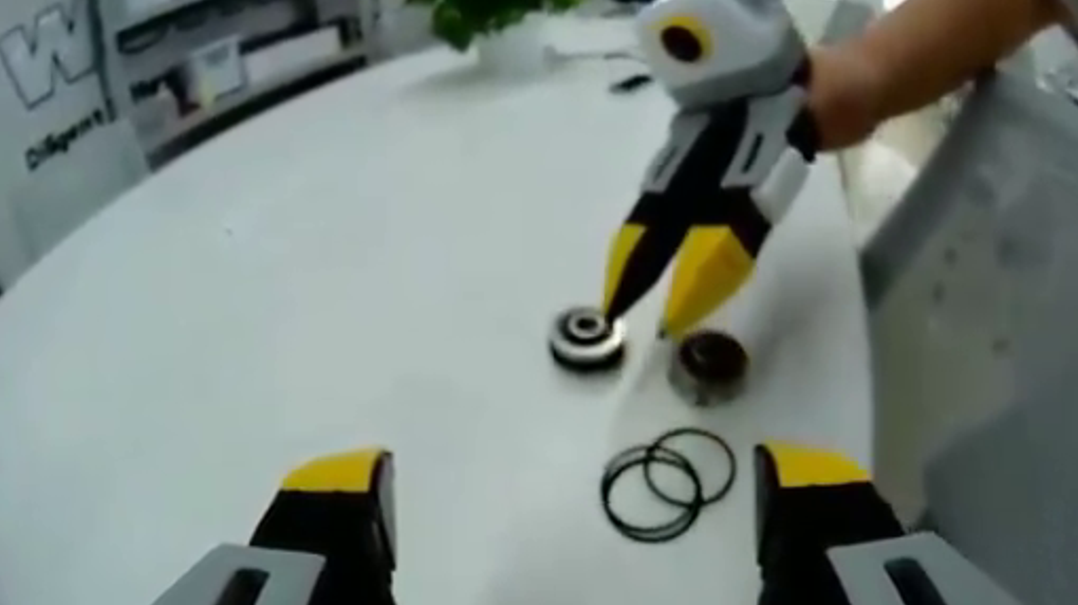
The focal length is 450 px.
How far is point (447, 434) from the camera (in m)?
0.21
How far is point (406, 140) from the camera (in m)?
0.57
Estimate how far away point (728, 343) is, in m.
0.22
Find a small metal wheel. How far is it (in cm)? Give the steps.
Pixel: (584, 339)
Edges: (550, 339), (624, 339)
Apparent size = 624 - 550 = 74 px
True size ≈ 4.0 cm
Distance from the camera = focal length · true size / apparent size = 450 · 4.0 / 74 = 24.3 cm
